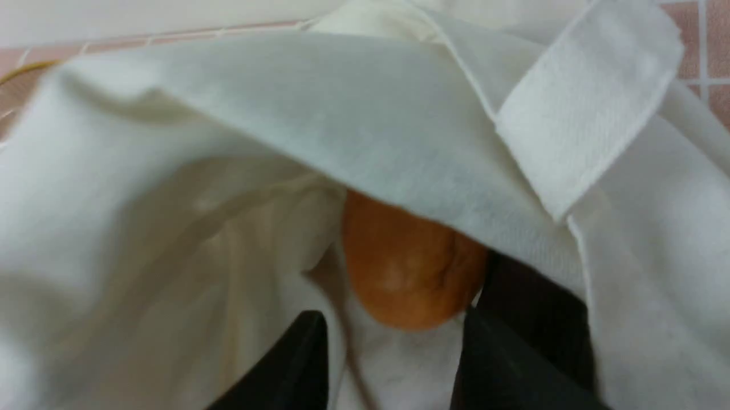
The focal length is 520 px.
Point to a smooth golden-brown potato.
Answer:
[407,268]

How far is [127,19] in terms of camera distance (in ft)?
1.029

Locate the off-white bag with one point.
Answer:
[284,114]

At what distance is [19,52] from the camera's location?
1.097 ft

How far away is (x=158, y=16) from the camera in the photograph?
30.8 cm
